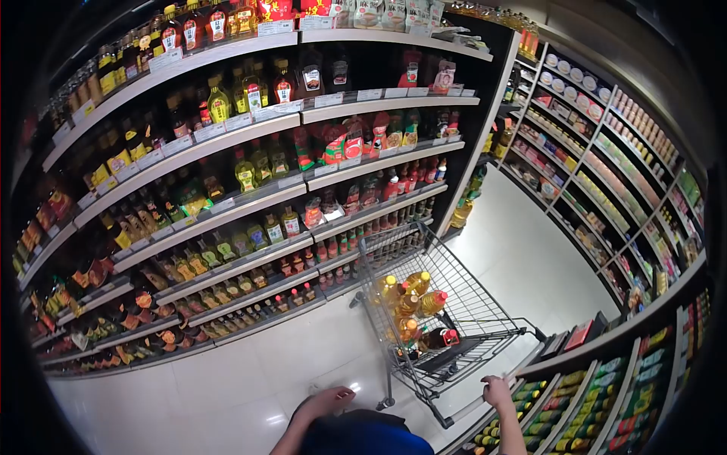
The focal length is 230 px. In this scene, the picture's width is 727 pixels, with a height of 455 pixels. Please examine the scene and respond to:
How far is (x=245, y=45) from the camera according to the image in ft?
1.224

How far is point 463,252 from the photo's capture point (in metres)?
2.368

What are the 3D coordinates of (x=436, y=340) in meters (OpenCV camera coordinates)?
(0.320, 0.546, 0.961)

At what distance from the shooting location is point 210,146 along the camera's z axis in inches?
19.96

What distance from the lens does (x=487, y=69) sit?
860 millimetres

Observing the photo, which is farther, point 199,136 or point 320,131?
point 320,131

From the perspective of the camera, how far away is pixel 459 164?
51.76 inches

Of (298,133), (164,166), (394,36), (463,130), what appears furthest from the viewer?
(463,130)

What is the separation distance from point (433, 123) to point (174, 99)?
1.137 m

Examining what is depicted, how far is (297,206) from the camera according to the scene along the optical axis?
1034 millimetres

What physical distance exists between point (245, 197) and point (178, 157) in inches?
11.76

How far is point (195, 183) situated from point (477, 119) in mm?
1343

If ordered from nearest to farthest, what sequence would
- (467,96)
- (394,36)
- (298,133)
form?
(394,36), (298,133), (467,96)

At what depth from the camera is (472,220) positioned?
98.39 inches

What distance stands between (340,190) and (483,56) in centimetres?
96.7

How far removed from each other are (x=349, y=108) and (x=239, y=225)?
0.619m

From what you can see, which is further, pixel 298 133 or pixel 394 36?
pixel 298 133

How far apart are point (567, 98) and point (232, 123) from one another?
12.378ft

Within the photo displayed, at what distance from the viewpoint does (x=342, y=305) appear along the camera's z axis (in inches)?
65.64

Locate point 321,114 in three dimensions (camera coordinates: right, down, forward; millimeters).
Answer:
(-142, -334, 646)

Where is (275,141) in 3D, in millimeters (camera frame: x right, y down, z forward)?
(-322, -283, 725)

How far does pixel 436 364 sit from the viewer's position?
81.1cm

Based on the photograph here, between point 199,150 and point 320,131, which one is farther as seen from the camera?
point 320,131
